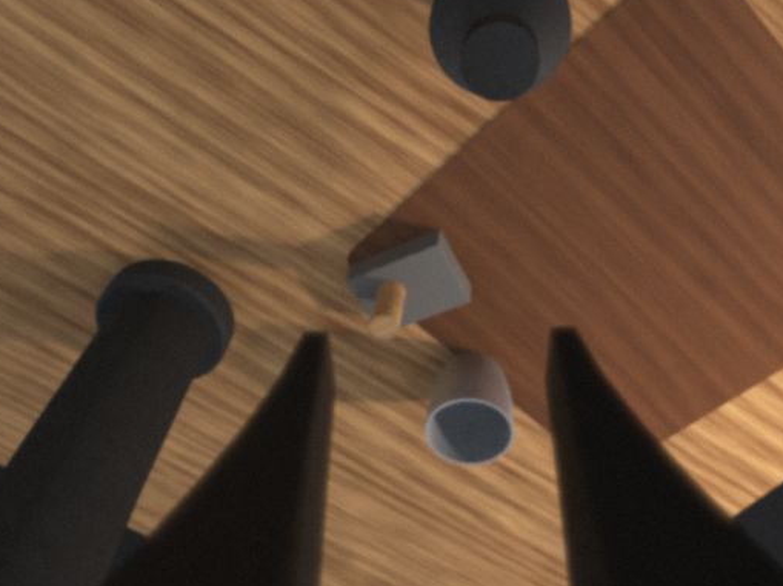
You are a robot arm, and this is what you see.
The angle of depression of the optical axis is 56 deg.
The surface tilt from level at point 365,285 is 0 deg.
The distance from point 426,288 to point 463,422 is 4 inches.
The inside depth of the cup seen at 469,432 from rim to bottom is 2 inches.
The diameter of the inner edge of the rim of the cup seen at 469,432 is 2 inches.
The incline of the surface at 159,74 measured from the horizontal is 0 deg.
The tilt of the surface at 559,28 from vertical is 30 deg.
